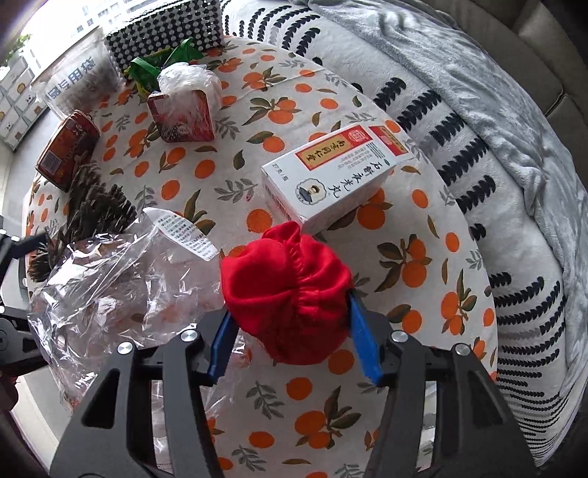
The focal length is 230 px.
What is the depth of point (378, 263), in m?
0.178
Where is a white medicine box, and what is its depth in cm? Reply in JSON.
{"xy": [331, 173], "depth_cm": 14.3}
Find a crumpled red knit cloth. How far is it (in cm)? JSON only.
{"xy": [287, 291], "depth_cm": 10.3}
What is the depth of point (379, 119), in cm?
22.6
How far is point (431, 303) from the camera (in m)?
0.170
